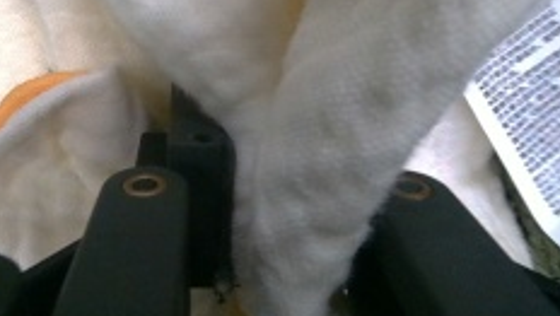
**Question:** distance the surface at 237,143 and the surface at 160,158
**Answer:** 15 millimetres

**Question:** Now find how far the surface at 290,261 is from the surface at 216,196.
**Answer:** 17 millimetres

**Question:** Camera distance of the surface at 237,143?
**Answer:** 91 millimetres

